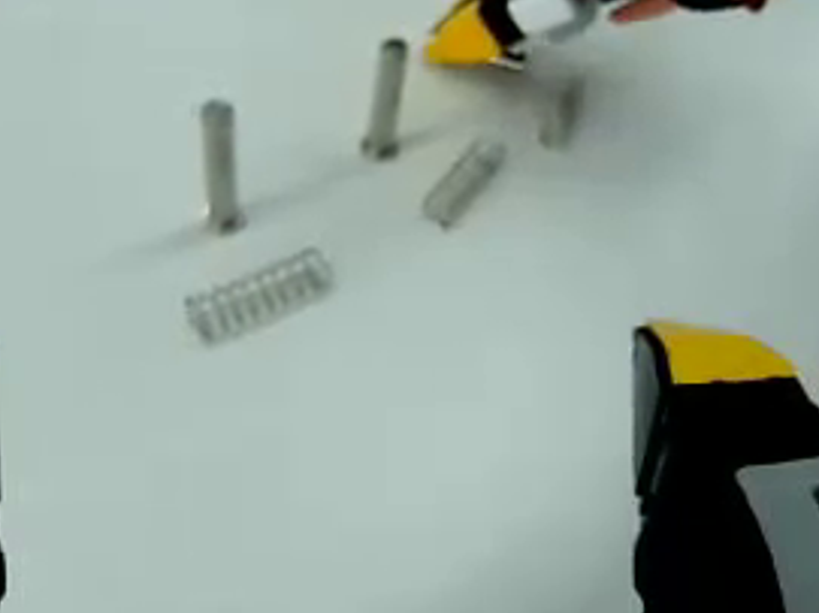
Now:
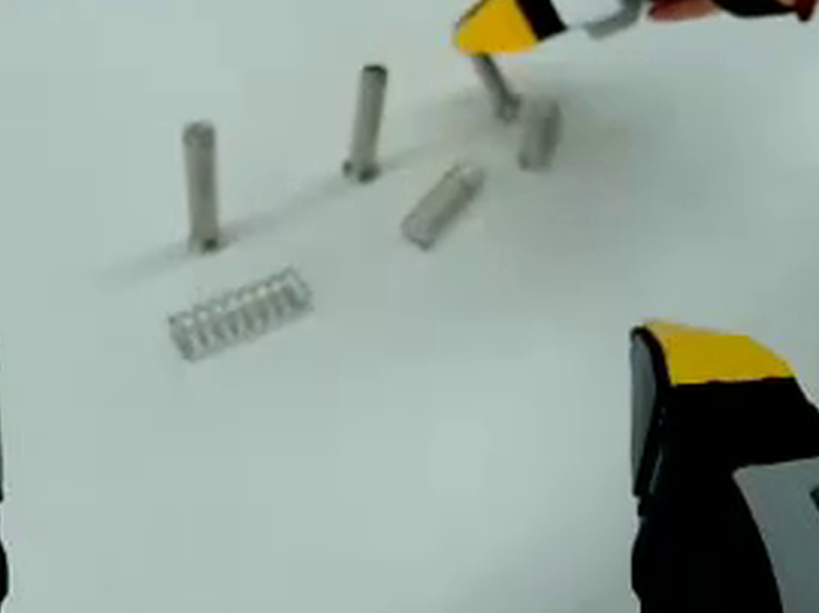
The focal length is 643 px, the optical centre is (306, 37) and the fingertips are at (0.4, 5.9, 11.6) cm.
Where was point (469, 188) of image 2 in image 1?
[490, 166]
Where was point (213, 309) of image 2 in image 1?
[232, 291]
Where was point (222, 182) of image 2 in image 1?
[240, 161]
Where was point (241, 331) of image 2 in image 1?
[261, 313]
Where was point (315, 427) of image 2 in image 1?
[337, 412]
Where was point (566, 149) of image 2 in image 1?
[588, 126]
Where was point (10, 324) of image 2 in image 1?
[11, 319]
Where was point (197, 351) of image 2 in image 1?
[216, 335]
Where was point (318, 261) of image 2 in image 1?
[339, 241]
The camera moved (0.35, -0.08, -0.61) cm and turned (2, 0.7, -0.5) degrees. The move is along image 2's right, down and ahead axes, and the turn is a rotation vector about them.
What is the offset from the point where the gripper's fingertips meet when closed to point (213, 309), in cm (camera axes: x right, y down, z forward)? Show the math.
Same point in image 1: (232, 291)
Lens distortion: too large to triangulate
Estimated depth ≈ 21.7 cm
Right of the camera ≈ -3.4 cm
Down from the camera ≈ 9.9 cm
Offset = (right, down, depth) - fingertips = (-3.4, 9.9, 21.7) - (0.4, 5.9, 11.6) = (-3.8, 4.0, 10.1) cm
Between the fingers? no
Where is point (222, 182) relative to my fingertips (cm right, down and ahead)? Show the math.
Same point in image 1: (240, 161)
Lens distortion: small
With the camera's turn undone = (240, 161) rotated by (-2, -0.7, 0.5) degrees = (230, 184)
Disparity in x = 230 - 222 = 8 px, too small to triangulate
Estimated depth ≈ 28.6 cm
Right of the camera ≈ -3.8 cm
Down from the camera ≈ 6.6 cm
Offset = (right, down, depth) - fingertips = (-3.8, 6.6, 28.6) - (0.4, 5.9, 11.6) = (-4.2, 0.7, 17.0) cm
Between the fingers? no
